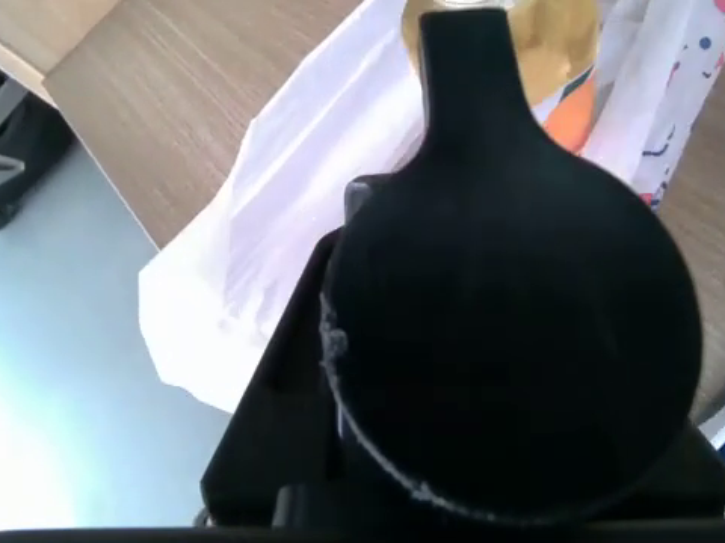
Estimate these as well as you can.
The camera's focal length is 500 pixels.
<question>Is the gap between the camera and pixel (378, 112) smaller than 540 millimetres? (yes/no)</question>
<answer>Yes.</answer>
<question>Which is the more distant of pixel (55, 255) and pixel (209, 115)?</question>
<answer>Pixel (55, 255).</answer>
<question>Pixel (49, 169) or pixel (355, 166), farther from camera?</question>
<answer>Pixel (49, 169).</answer>
